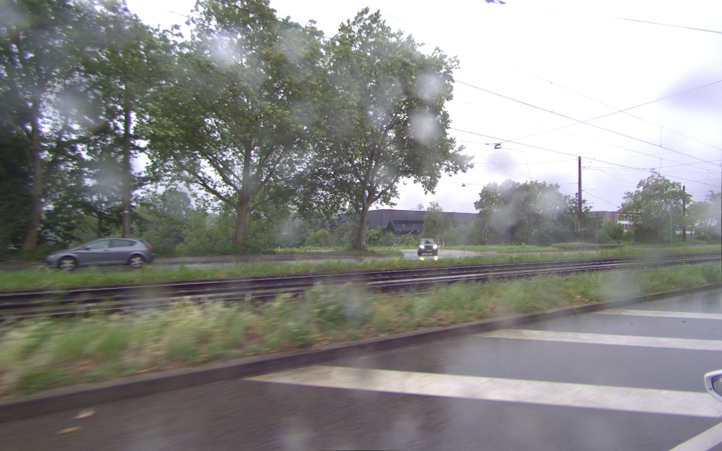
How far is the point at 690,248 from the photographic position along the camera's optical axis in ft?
104

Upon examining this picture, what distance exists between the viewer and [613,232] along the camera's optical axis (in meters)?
78.1

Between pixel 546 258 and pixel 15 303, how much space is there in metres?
20.8

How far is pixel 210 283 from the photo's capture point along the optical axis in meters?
10.3

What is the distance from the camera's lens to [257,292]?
8.51 m

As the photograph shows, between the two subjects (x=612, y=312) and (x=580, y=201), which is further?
(x=580, y=201)

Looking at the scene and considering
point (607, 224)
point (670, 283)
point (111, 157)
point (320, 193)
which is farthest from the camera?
point (607, 224)

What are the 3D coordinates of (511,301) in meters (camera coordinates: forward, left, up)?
(6.34, -2.54, -1.20)

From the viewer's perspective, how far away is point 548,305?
6641 mm

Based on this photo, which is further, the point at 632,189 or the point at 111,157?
the point at 632,189

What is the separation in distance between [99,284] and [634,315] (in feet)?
43.1

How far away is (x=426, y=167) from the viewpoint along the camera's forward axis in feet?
115

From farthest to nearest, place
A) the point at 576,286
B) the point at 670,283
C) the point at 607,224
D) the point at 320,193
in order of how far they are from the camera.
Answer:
the point at 607,224 > the point at 320,193 > the point at 670,283 > the point at 576,286

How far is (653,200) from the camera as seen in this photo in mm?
68883

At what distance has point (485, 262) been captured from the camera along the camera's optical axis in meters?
17.4

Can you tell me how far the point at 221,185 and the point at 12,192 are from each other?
15183mm

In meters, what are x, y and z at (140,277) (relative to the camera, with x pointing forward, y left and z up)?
(10.13, 6.10, -1.29)

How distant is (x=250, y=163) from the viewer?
1193 inches

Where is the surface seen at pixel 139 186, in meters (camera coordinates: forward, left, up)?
(24.71, 14.98, 2.67)

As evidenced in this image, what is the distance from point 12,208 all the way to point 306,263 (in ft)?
59.8

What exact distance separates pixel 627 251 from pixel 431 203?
49268mm

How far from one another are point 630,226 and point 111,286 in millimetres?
87769

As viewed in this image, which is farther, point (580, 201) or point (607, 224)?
point (607, 224)
